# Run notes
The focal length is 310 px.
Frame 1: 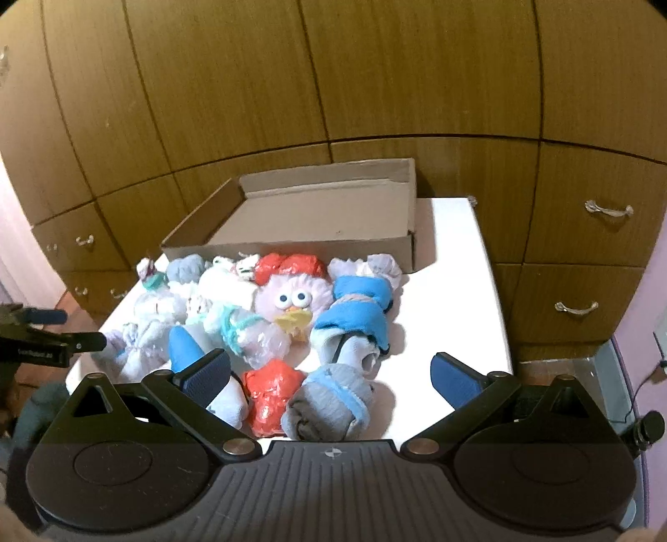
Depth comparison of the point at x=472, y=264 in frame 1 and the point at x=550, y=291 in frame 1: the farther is the point at x=550, y=291 in frame 1.
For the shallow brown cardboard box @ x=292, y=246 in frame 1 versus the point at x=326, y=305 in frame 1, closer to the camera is the point at x=326, y=305 in frame 1.
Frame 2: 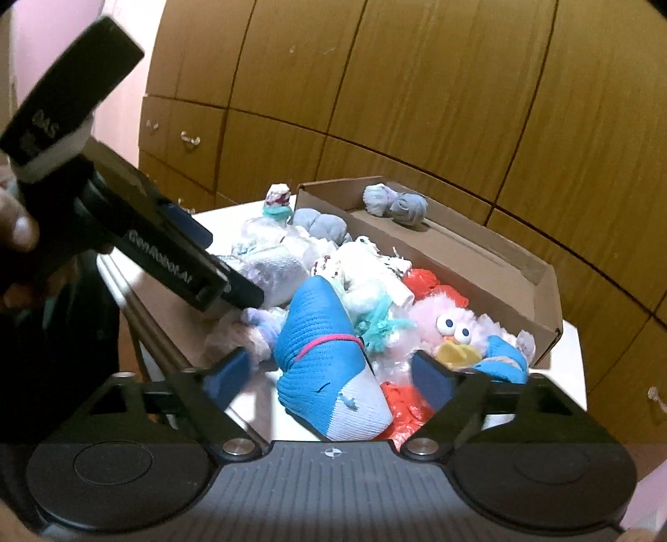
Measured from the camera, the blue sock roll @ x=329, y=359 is 16.3 cm away.
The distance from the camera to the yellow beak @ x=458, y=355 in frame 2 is 19.6 cm.
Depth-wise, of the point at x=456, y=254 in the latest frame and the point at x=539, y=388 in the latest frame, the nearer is the point at x=539, y=388 in the latest frame.
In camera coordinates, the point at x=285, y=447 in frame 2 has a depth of 5.7 cm.
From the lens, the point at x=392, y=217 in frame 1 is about 42.0 cm away.
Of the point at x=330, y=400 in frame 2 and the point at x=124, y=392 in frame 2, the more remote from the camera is the point at x=330, y=400 in frame 2.
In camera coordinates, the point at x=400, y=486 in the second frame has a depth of 4.6 cm.
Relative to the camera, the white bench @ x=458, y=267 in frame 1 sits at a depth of 31.0 cm.
